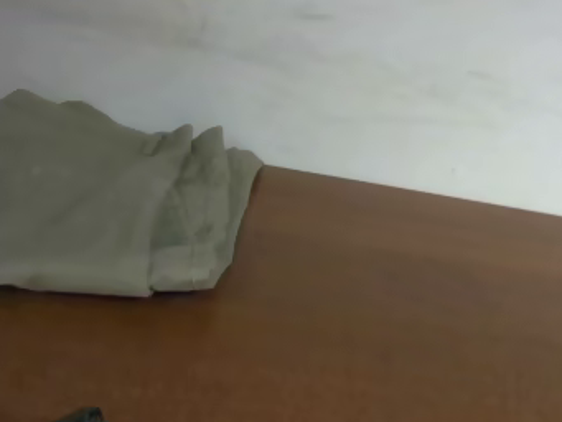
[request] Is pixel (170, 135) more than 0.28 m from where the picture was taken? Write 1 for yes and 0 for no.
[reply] 1
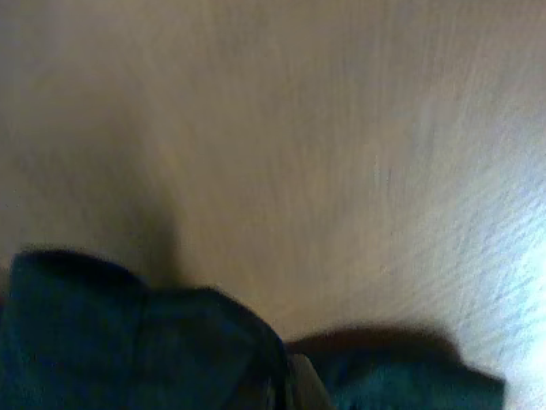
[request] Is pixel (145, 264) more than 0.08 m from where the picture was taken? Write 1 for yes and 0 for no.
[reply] 1
